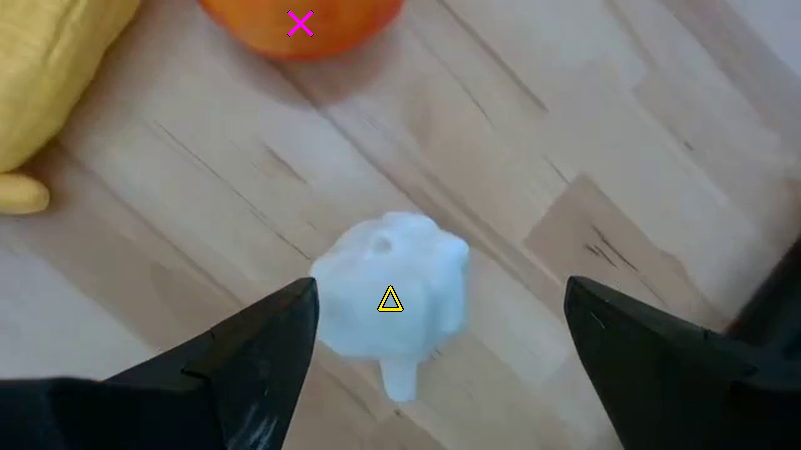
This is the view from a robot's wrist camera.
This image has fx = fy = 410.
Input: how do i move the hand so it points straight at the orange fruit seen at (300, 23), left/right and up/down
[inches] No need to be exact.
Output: 2 inches left and 3 inches up to line up with the orange fruit seen at (300, 23).
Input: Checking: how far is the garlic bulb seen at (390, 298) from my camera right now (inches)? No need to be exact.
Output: Somewhere near 5 inches.
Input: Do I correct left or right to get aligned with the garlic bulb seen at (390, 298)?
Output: The answer is left.
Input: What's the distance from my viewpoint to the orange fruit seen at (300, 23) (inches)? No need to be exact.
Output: The depth is 5 inches.
